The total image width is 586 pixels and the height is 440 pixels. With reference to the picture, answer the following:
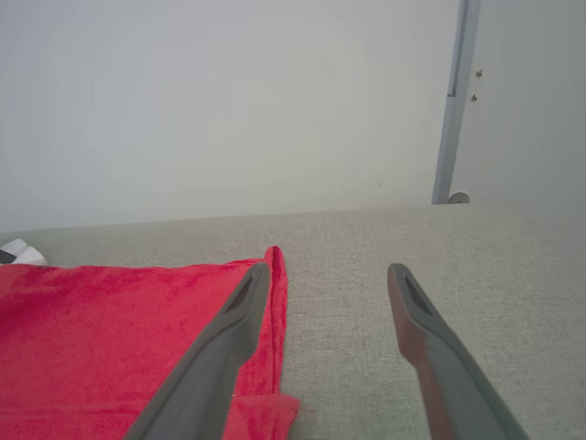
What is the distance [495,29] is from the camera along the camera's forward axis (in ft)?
1.388

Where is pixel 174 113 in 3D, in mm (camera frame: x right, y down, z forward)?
(-190, -171, 506)

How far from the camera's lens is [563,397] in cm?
15.4

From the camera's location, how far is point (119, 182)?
1.918 ft

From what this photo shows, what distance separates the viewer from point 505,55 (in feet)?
1.451

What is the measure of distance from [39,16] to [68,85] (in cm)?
9.8

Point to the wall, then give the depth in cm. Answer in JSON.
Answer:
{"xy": [178, 109], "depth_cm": 50.0}

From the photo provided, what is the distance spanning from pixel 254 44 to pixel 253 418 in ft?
1.467

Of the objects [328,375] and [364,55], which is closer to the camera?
[328,375]

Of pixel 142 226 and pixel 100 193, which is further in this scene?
pixel 100 193

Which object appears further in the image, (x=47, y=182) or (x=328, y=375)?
(x=47, y=182)

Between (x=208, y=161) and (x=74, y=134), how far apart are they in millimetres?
228

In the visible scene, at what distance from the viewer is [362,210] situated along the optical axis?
355mm

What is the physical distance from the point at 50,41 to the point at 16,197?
0.340 m

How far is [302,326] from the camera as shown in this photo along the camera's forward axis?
218mm

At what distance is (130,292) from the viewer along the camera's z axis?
271 millimetres

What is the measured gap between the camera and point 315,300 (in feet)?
0.781

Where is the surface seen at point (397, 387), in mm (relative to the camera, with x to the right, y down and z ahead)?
(62, 100, 174)
